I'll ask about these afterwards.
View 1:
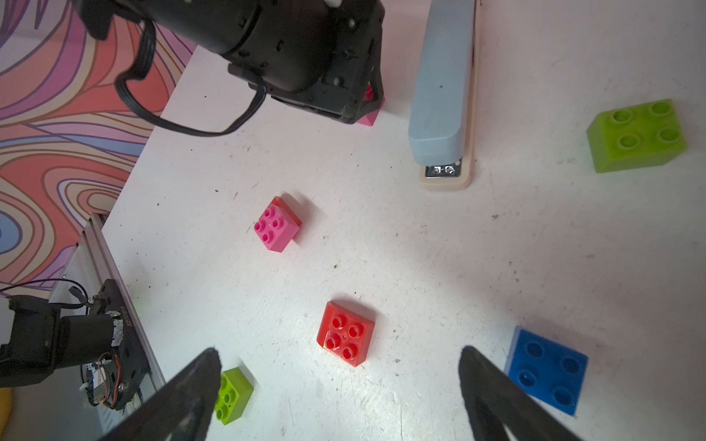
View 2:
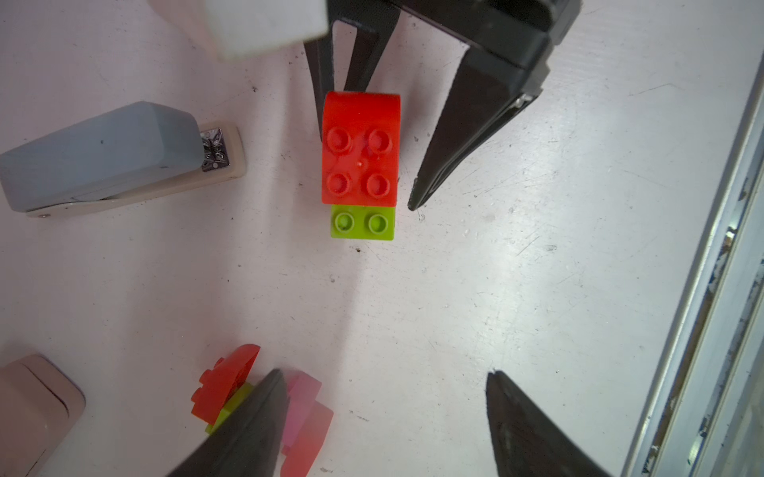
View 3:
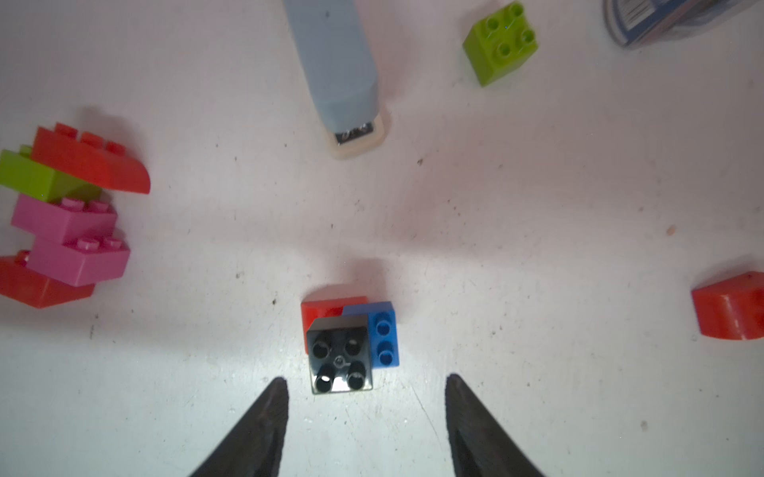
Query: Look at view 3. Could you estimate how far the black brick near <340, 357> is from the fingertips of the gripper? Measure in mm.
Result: 47 millimeters
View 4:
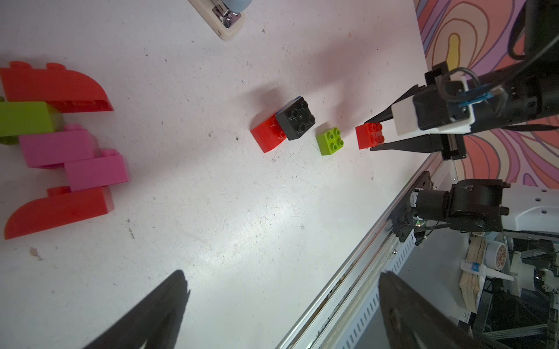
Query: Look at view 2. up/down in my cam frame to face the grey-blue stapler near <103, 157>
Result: up
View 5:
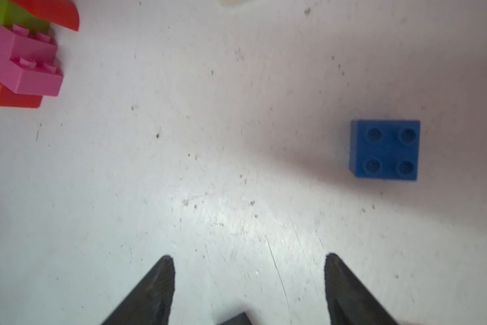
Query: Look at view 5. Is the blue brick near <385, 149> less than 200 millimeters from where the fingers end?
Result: yes
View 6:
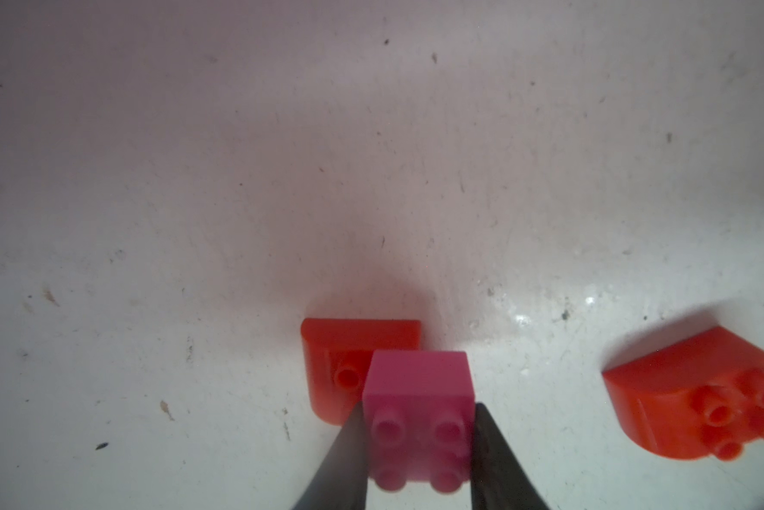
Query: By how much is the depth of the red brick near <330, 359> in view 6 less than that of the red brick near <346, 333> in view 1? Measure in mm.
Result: 100 millimeters
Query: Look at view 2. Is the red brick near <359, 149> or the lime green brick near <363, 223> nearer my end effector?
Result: the lime green brick
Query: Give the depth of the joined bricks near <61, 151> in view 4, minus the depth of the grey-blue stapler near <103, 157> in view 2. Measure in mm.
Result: -23 millimeters
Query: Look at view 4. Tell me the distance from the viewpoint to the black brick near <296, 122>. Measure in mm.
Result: 213 millimeters
